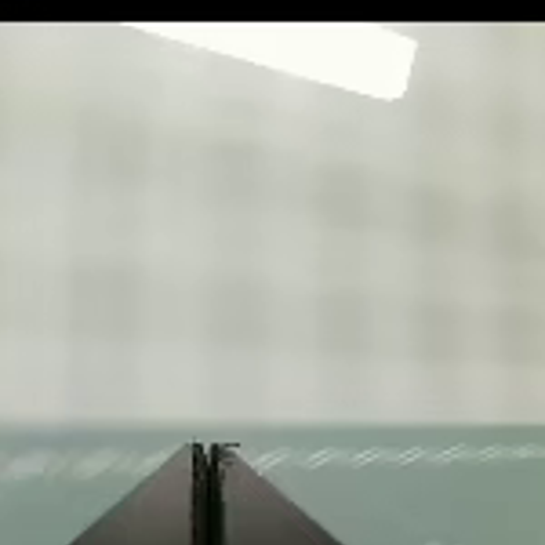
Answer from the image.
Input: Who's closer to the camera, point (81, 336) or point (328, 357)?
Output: point (81, 336)
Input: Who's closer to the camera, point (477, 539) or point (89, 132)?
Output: point (89, 132)
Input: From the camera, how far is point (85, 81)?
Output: 18.2 inches
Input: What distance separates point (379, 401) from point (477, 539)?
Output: 4.5 inches
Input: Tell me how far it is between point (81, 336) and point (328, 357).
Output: 6.1 inches
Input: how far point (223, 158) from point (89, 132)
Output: 3.2 inches
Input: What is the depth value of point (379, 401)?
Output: 20.8 inches
